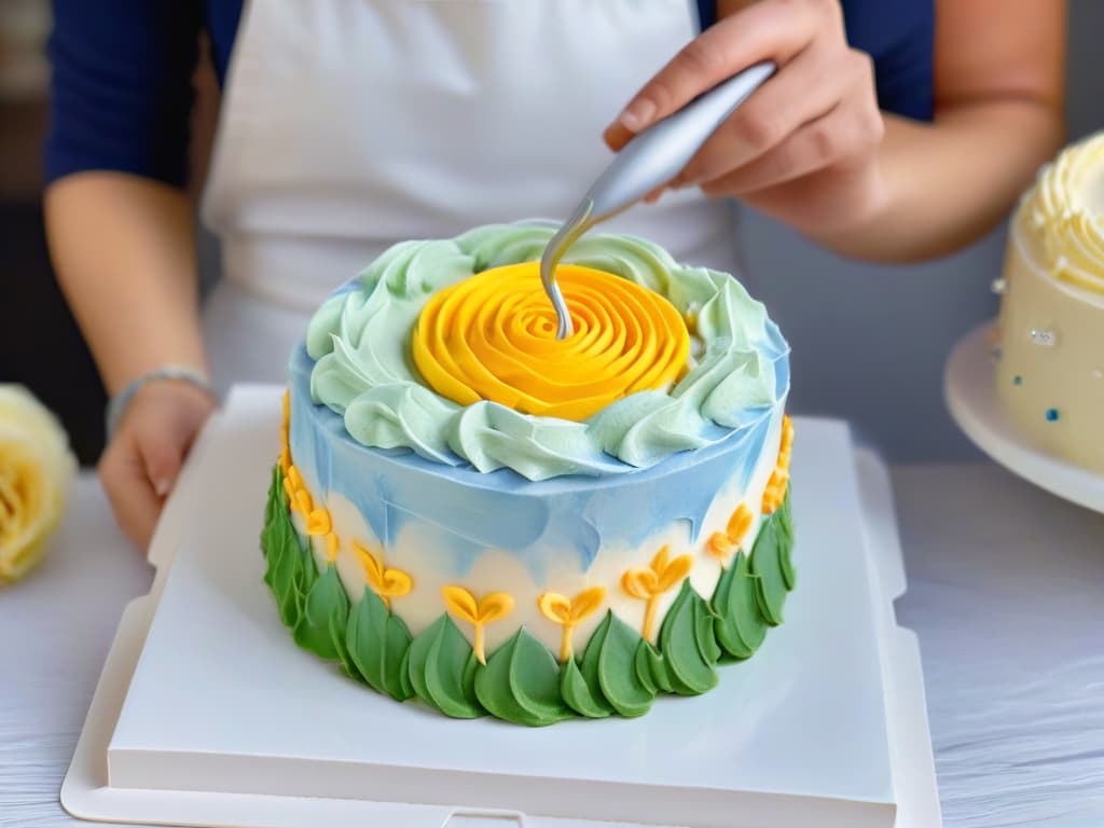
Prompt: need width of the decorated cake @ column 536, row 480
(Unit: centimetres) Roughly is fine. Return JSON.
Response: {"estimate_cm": 18}

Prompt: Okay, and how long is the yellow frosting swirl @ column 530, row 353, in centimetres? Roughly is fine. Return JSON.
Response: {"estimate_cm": 10}

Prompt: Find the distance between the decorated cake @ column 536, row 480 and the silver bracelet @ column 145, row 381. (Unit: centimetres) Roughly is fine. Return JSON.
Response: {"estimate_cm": 30}

